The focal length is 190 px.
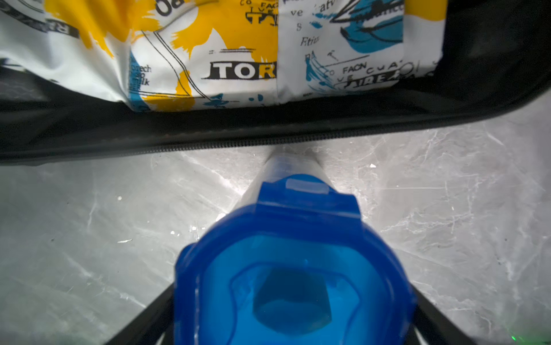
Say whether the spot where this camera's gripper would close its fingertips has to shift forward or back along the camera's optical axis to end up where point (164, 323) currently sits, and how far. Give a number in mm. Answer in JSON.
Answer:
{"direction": "back", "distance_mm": 32}

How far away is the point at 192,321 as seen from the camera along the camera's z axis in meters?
0.060

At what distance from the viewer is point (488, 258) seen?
0.221 meters

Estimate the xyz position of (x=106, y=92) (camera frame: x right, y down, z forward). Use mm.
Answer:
(-121, -46, 129)

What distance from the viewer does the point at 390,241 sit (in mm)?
222

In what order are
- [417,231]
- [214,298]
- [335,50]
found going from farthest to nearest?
1. [417,231]
2. [335,50]
3. [214,298]

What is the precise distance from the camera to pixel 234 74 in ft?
0.409

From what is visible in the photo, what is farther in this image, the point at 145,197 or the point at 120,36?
the point at 145,197

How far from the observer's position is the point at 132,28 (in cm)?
12.5

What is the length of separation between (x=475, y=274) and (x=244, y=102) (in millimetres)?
310

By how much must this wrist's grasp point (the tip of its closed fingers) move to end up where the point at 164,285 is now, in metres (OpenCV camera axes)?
(-0.157, 0.090, 0.151)

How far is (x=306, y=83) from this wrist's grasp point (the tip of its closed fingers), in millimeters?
103

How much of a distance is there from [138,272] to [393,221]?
0.315m

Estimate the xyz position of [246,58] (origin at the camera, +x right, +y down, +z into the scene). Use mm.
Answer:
(-26, -64, 122)

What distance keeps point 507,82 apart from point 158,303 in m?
0.186

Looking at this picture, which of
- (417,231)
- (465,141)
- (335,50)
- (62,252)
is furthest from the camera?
(62,252)

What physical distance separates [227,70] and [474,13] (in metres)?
0.153

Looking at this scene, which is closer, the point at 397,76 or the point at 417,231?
the point at 397,76

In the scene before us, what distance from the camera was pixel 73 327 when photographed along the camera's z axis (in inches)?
10.39

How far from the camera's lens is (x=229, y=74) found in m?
0.124

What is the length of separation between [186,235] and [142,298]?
0.109 meters

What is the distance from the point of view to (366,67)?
0.371ft

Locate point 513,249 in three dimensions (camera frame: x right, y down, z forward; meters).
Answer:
(0.255, 0.088, 0.218)

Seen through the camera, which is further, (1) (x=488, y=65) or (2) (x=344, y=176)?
(2) (x=344, y=176)

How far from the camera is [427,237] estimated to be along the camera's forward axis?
219mm

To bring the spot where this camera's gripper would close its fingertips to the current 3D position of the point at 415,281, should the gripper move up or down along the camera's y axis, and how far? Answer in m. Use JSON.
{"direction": "down", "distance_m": 0.077}

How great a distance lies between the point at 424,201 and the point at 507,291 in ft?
0.505
